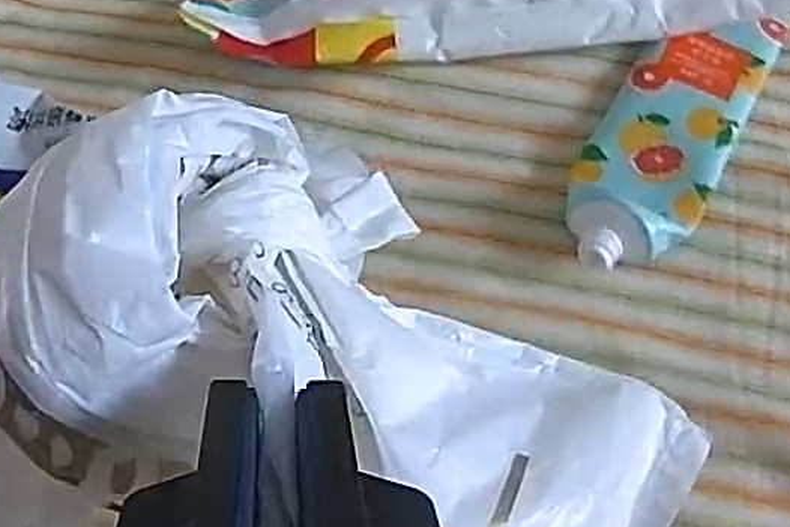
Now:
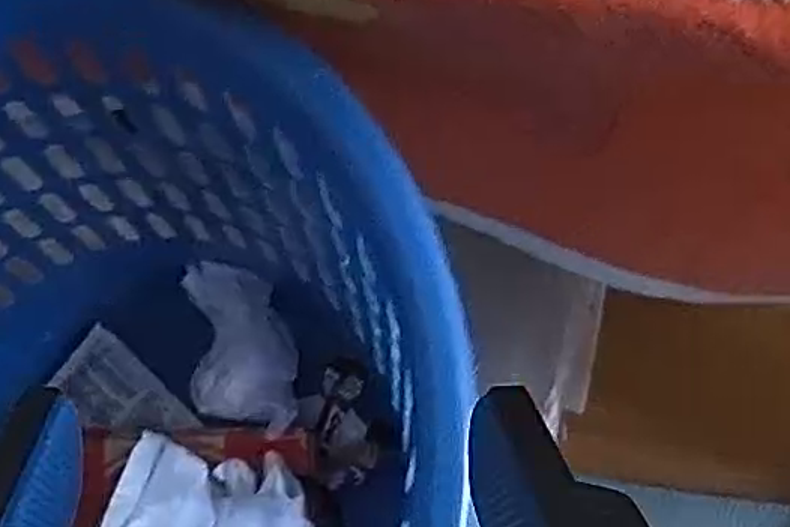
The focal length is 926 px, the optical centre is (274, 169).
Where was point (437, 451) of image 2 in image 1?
out of view
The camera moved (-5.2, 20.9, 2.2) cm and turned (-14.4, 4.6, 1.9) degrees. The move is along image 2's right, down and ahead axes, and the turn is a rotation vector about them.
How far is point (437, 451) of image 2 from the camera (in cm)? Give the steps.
Match in image 1: out of view, so can't triangulate
Depth by eye ≈ 16.7 cm
